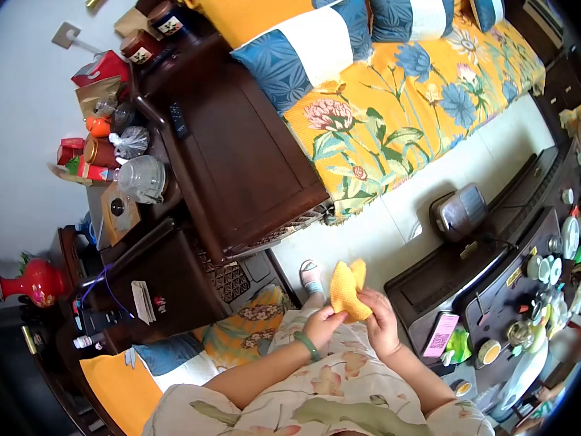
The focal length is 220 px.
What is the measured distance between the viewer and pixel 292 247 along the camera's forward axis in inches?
45.69

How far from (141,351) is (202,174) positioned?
2.514ft

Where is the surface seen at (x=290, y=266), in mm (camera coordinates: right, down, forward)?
(-1, 248, 1137)

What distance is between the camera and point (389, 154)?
68.6cm

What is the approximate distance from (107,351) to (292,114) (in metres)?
1.233

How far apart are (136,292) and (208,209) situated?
412 millimetres

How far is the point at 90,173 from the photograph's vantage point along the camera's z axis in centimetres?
61.5

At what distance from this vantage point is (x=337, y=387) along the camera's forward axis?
267 millimetres

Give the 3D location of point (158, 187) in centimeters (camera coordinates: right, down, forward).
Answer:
(-39.0, -8.7, 57.8)

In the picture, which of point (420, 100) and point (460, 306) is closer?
point (460, 306)

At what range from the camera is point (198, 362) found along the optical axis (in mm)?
758

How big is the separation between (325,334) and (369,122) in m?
0.672

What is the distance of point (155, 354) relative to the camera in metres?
0.661

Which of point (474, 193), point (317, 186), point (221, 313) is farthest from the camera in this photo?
point (474, 193)

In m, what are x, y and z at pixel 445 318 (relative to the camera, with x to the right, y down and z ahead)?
(0.481, 0.311, 0.515)

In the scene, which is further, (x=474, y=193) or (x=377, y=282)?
(x=377, y=282)

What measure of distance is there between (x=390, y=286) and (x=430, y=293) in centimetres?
30.4

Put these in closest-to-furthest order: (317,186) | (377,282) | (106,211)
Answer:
(317,186) → (106,211) → (377,282)

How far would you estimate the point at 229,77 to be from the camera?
20.75 inches

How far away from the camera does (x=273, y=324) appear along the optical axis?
0.774 meters

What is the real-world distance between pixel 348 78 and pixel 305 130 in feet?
0.922

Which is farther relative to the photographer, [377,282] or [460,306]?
[377,282]

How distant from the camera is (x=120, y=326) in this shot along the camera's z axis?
625mm
